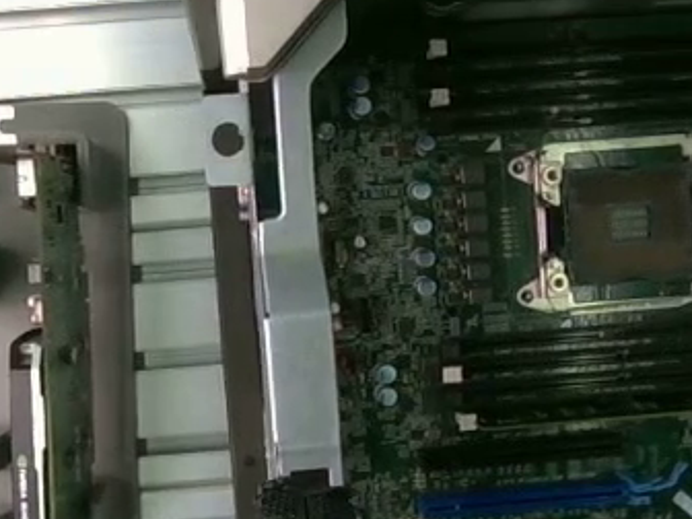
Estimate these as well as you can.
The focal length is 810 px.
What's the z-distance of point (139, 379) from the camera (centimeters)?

36.2 cm

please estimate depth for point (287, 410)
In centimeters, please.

20.2 cm

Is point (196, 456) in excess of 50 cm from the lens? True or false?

false

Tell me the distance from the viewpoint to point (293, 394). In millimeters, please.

202 mm

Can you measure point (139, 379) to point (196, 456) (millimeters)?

44 mm

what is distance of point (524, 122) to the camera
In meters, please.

0.362 m

